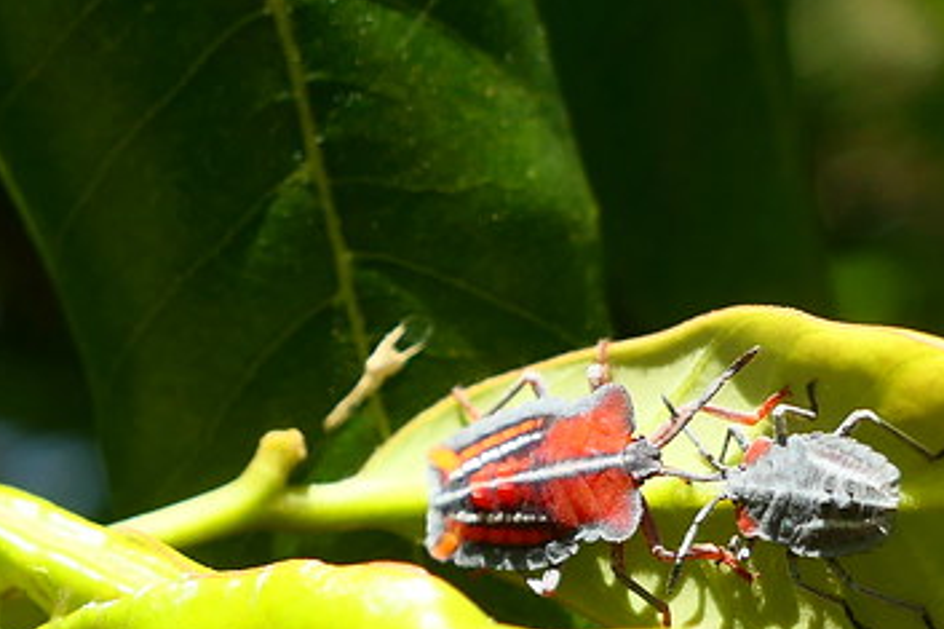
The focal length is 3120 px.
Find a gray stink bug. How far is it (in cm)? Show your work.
Location: (811, 504)
Edges: (720, 483), (891, 523)
Apparent size = √((891 - 720)² + (523 - 483)²) = 176 px
Real size ≈ 1.3 cm
Distance from the camera = focal length · real size / apparent size = 3120 · 1.3 / 176 = 23.0 cm
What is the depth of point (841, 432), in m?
0.237
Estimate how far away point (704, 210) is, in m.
0.327
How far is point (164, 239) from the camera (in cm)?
27.4
